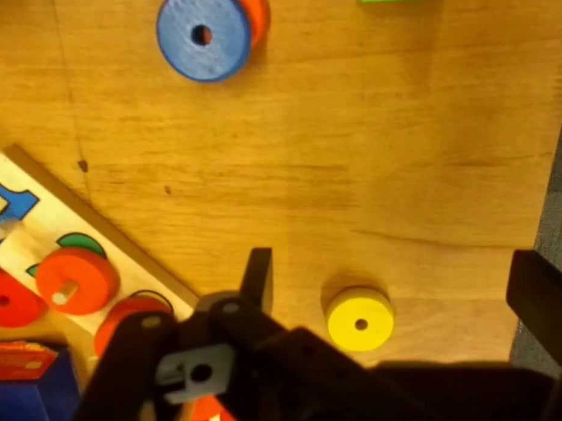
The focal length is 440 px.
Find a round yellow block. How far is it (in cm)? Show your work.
Pixel: (348, 322)
Edges: (326, 319), (394, 319)
Apparent size = 394 − 326 = 68 px
Real size ≈ 3.7 cm
Depth = focal length × real size / apparent size = 440 × 3.7 / 68 = 23.9 cm
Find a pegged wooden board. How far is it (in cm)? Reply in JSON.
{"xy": [49, 216], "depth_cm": 21.7}
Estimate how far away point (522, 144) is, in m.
0.21
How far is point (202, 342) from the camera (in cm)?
11.1
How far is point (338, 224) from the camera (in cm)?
22.8
